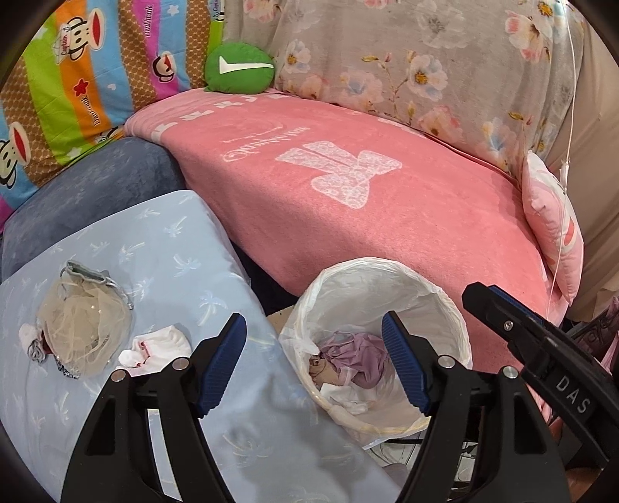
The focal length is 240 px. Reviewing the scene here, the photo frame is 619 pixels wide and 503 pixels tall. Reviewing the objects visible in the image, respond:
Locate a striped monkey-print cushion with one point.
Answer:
(77,89)

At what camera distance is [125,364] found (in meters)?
0.19

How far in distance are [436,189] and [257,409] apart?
55.0cm

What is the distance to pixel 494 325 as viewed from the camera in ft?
0.33

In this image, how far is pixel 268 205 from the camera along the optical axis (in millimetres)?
435

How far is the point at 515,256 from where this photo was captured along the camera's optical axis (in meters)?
0.38

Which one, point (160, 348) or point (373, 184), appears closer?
point (160, 348)

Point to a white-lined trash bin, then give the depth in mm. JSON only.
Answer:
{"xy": [418, 294], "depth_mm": 348}

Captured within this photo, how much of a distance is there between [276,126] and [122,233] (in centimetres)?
49.9

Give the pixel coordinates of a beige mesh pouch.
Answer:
[83, 329]

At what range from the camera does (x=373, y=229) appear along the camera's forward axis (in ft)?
1.21

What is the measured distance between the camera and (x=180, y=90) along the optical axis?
780 millimetres

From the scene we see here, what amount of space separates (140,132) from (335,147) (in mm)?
728

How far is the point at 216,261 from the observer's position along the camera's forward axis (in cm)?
33.2

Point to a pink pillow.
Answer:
[553, 228]

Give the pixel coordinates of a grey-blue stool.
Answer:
(93,186)

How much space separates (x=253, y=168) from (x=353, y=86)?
69.1cm

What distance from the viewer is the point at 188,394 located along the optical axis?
0.06 meters

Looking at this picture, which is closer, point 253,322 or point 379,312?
point 253,322

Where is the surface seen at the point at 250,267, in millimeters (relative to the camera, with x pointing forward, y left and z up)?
(600, 166, -37)

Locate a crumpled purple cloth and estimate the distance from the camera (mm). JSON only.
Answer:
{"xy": [360, 356], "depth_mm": 440}

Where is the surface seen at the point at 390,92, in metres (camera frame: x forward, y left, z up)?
(0.734, -0.290, 0.622)

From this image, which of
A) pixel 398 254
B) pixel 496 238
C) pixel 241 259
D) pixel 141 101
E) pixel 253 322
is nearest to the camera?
pixel 253 322
